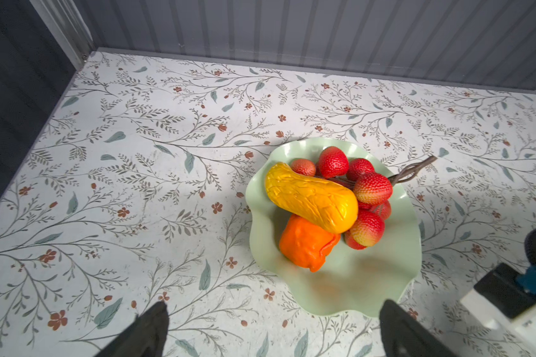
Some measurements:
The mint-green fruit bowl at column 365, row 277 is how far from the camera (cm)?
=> 27.5 cm
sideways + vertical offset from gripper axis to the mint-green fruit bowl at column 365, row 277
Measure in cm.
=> right by 12.1 cm / down by 12.9 cm
